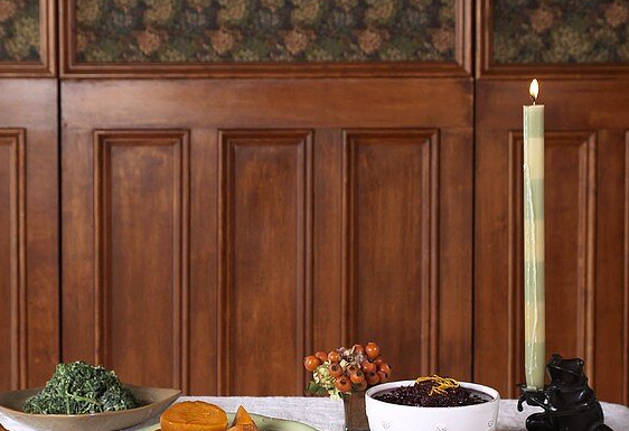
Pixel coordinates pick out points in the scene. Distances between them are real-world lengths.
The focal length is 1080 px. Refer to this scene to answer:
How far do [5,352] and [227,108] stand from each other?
96 centimetres

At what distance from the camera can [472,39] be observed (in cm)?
307

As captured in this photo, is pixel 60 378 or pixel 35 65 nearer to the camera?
pixel 60 378

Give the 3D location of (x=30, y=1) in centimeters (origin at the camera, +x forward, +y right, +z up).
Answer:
(306, -80, 60)

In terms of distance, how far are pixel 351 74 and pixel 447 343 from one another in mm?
809

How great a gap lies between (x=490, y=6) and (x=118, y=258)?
1.27 metres

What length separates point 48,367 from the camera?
306 cm

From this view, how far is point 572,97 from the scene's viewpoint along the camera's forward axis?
307 cm

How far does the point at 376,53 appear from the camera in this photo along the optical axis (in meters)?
3.09

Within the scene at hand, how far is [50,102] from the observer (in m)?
3.05

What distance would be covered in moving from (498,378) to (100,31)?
1.51 m

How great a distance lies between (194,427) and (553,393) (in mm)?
512

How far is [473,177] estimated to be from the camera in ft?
10.1

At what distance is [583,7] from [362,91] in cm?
66

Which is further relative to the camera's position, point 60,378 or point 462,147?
point 462,147

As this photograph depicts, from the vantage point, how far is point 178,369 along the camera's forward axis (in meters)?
3.09

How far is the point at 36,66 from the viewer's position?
304 centimetres

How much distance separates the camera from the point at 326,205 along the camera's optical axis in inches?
121

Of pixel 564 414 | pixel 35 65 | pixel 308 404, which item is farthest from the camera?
pixel 35 65

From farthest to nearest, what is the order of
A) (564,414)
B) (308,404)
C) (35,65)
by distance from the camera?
(35,65) > (308,404) > (564,414)

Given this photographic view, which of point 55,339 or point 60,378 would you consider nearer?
point 60,378

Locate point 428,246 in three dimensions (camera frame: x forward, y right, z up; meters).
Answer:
(3.09, 0.32, -0.09)

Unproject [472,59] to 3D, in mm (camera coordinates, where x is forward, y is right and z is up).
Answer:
(3070, 441, 433)
